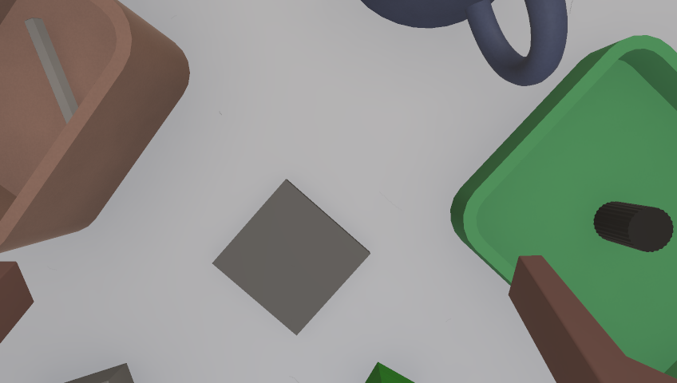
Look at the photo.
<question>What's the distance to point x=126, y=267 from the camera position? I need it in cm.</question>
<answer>The depth is 20cm.</answer>
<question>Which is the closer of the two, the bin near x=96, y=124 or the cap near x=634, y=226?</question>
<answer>Looks like the bin.</answer>
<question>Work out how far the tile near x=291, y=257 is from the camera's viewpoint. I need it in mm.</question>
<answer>Roughly 192mm.</answer>
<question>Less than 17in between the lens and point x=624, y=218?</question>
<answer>Yes</answer>
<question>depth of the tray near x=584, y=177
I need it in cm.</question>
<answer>About 19cm from the camera.</answer>
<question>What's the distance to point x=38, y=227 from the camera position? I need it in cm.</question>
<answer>That's 16cm.</answer>
